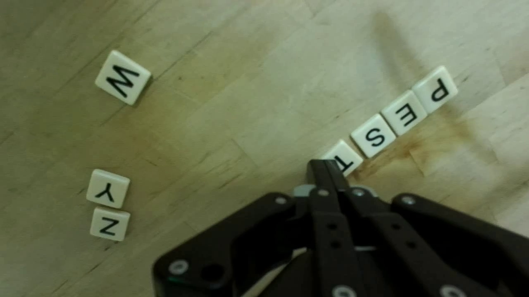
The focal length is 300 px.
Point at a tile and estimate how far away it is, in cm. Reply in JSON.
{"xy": [122, 78], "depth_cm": 14.0}
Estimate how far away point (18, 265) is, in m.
0.183
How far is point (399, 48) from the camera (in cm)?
15.1
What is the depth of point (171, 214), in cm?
17.8
